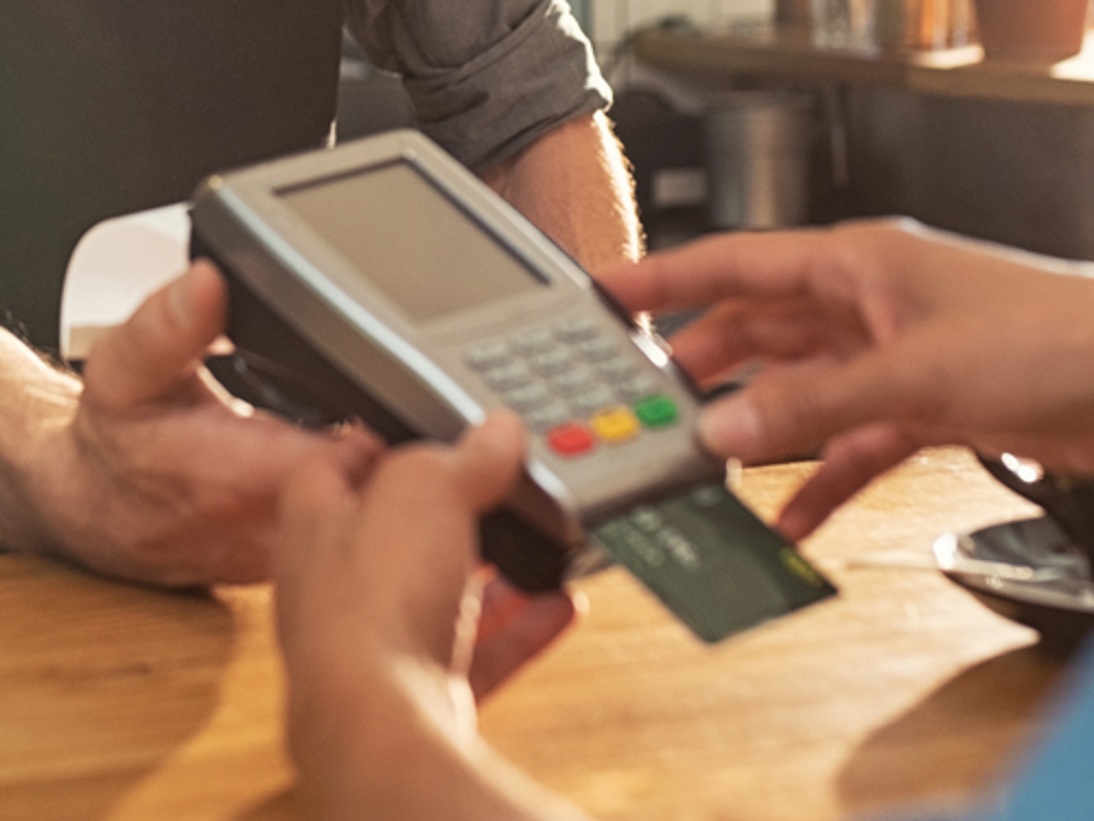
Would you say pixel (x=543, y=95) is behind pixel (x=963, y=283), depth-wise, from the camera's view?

Yes.

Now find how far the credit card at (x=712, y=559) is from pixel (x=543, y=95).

690 millimetres.

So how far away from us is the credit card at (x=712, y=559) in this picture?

756 millimetres.

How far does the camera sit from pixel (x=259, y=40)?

1412 millimetres.

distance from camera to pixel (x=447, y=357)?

802 millimetres.

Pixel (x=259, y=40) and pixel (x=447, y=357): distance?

635 millimetres.

